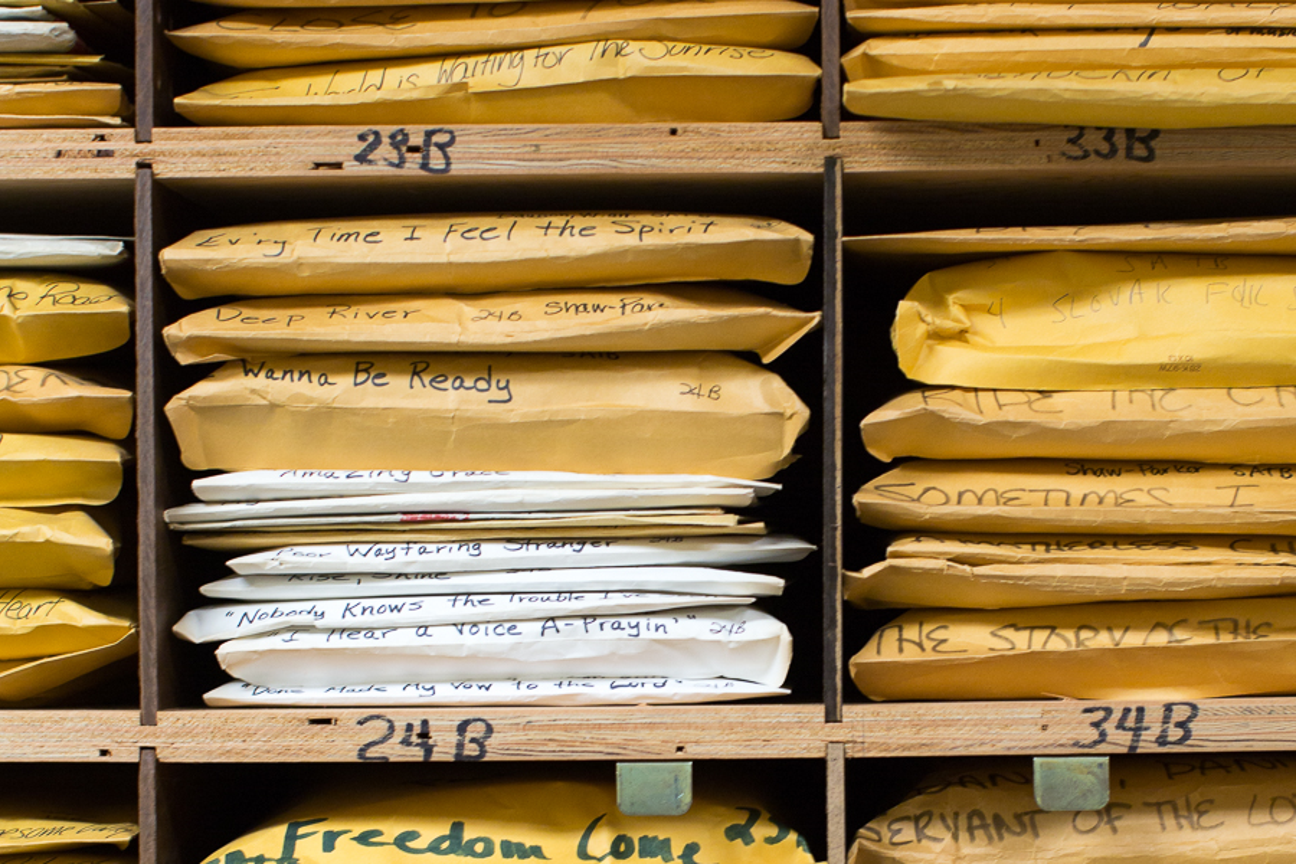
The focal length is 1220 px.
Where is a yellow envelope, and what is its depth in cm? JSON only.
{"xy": [1190, 98], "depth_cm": 53.7}
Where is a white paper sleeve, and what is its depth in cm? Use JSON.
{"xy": [470, 504], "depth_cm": 55.9}
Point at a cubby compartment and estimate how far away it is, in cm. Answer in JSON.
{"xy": [483, 193], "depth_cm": 60.9}
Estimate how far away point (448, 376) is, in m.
0.570
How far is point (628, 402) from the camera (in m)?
0.564
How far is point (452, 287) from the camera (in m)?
0.576
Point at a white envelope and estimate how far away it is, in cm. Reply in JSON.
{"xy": [496, 582], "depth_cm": 56.3}
